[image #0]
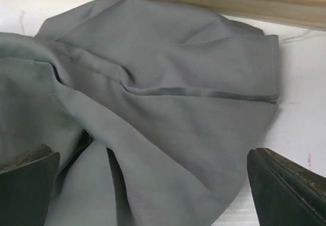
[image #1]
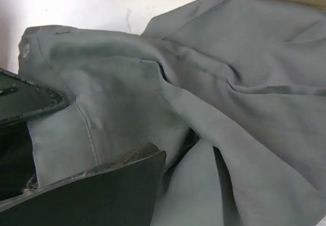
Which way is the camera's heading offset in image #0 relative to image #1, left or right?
Right
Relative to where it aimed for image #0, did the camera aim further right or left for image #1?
Left
